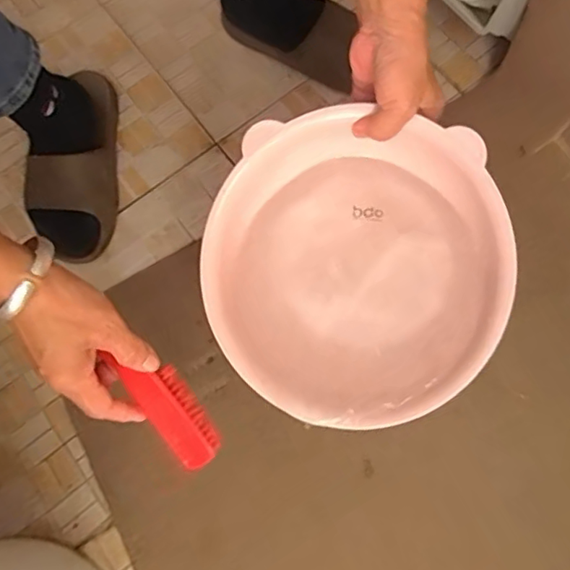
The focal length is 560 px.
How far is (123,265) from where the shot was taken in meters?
0.686

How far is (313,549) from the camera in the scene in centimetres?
60.3

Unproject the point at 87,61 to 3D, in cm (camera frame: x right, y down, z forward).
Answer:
(-26.0, -30.1, 76.5)

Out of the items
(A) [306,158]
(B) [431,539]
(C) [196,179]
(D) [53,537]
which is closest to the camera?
(A) [306,158]

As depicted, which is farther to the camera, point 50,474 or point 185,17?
point 185,17

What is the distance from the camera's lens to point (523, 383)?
0.602 m

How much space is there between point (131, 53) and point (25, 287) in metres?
0.477

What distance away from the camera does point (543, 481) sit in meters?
0.571

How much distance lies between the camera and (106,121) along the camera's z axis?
0.718 meters

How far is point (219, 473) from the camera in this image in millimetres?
638

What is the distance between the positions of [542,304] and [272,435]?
1.120 ft

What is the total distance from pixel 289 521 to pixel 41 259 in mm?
382

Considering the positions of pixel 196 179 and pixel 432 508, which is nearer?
pixel 432 508

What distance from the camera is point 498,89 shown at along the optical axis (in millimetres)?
652

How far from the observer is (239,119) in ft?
2.375

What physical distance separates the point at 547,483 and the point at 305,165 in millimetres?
416

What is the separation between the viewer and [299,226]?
54.7 centimetres

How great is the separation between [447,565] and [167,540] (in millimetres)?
292

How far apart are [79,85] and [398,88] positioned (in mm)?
459

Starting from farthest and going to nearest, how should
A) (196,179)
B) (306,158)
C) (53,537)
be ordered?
(196,179) > (53,537) > (306,158)

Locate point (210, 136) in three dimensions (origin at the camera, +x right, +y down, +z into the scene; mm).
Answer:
(-92, -192, 722)

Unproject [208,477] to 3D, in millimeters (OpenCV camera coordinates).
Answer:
(-79, 208, 638)

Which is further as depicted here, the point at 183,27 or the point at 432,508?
the point at 183,27
